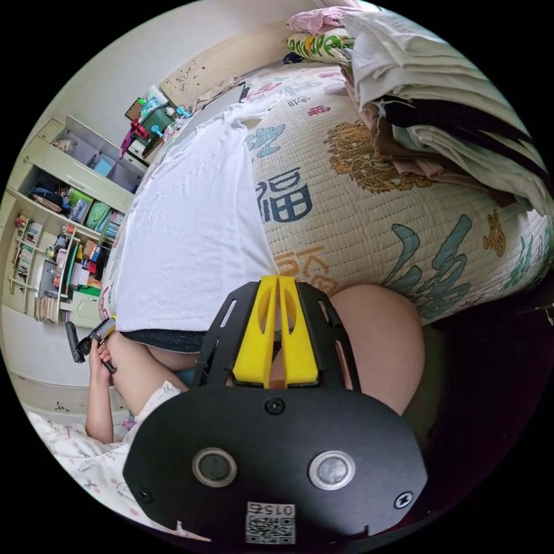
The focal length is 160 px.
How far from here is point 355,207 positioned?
0.532 feet

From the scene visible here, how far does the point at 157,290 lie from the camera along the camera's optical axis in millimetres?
258

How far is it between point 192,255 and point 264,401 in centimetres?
23.9

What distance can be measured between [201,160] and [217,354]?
17.75 inches

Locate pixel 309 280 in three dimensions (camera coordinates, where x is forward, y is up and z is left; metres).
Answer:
(0.188, 0.000, -0.040)

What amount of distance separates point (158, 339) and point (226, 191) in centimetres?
28.4

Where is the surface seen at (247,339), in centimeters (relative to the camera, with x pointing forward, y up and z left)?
(7.3, -2.8, 1.3)

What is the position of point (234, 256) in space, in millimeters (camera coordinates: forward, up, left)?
(201, 31, 52)

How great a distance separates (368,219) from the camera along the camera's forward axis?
15.6 centimetres

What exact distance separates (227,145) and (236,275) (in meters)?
0.33

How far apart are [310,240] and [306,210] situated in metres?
0.04

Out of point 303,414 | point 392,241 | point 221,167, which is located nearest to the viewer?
point 303,414

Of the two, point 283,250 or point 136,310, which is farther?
point 136,310

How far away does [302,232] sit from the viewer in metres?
0.18

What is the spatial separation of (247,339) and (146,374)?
54.1 cm

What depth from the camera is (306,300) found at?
94 millimetres

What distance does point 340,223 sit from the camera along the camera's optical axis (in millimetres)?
168

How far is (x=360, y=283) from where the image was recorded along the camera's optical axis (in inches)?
6.90

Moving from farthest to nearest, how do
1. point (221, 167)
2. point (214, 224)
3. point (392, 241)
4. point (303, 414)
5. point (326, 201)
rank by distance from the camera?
point (221, 167) → point (214, 224) → point (326, 201) → point (392, 241) → point (303, 414)

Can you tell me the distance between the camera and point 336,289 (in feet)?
0.61

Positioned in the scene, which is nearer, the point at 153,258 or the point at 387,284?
the point at 387,284

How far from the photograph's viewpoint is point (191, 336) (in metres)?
0.21

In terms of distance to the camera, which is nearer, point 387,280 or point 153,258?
point 387,280
